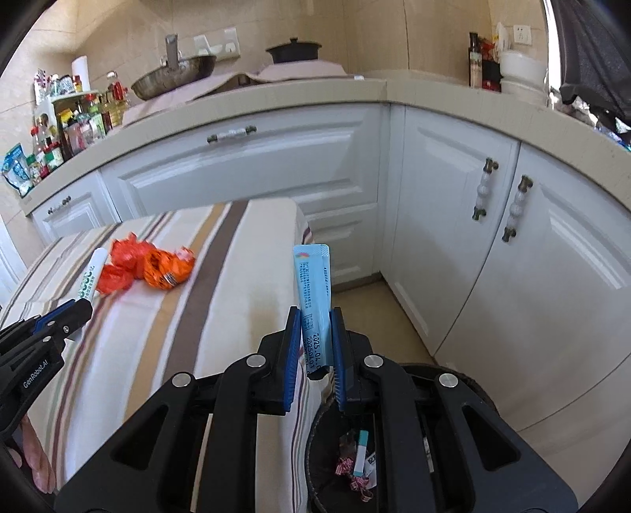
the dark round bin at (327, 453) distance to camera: 11.1 inches
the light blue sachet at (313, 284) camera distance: 5.2 inches
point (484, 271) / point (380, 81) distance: 19.9 inches
